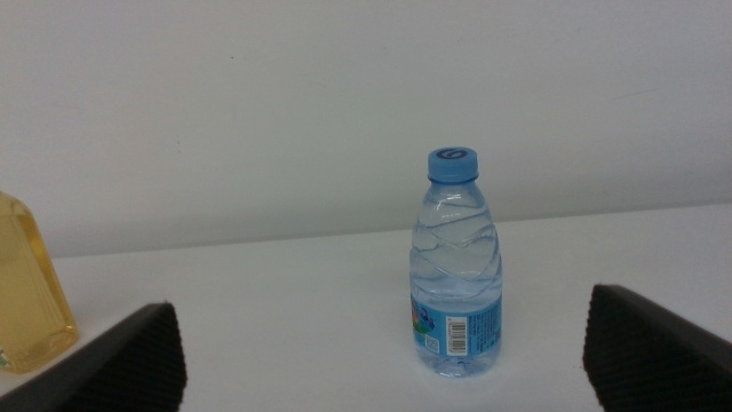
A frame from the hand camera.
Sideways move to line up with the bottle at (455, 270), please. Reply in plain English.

To line the gripper up with the bottle at (455, 270), it needs to move 5.2 cm right.

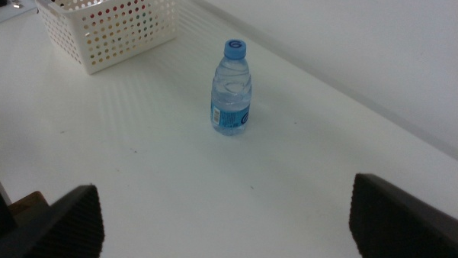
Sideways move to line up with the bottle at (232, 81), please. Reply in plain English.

To line the gripper up with the bottle at (232, 81), it needs to move 2.1 cm right.

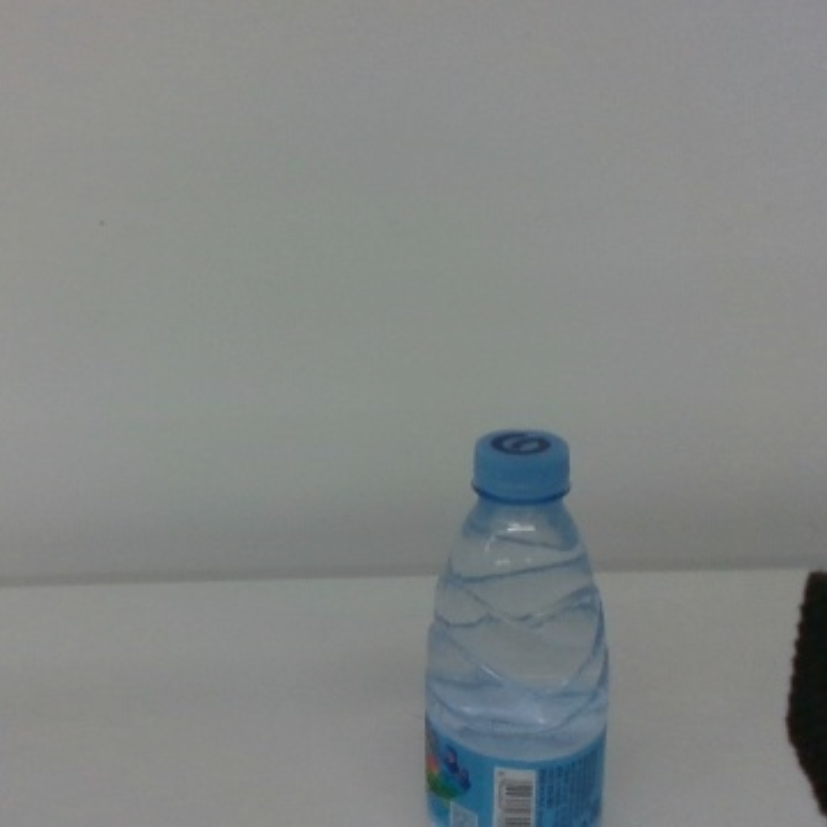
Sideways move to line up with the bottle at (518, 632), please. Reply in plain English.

To line the gripper up with the bottle at (518, 632), it needs to move 4.8 cm right.

